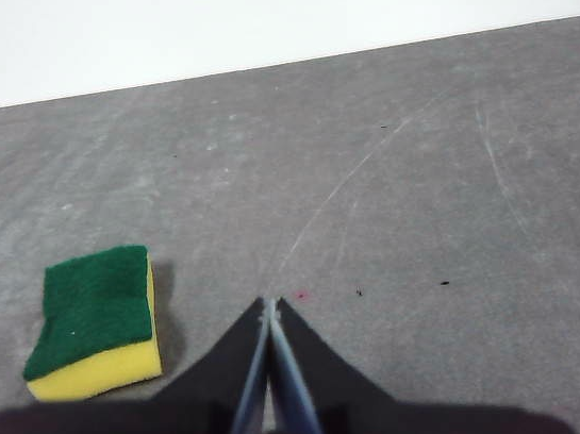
Before the grasp: does the sponge fit within a 0.1 m grip aperture? Write 1 for yes and 0 for no.

1

